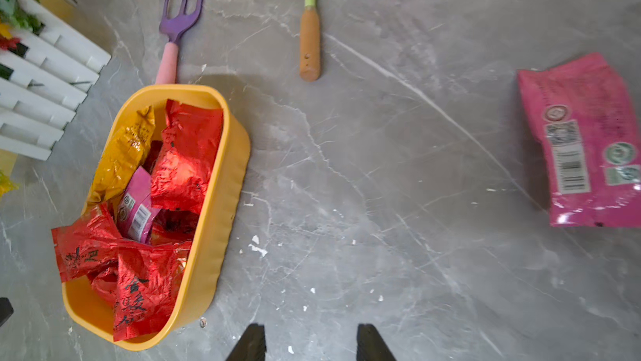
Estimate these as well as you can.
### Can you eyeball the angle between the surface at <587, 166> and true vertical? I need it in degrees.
71

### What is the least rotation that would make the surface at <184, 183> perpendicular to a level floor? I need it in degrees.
40

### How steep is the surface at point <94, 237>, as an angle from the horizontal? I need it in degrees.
27

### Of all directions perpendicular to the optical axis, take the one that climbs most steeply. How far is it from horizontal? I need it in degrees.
22

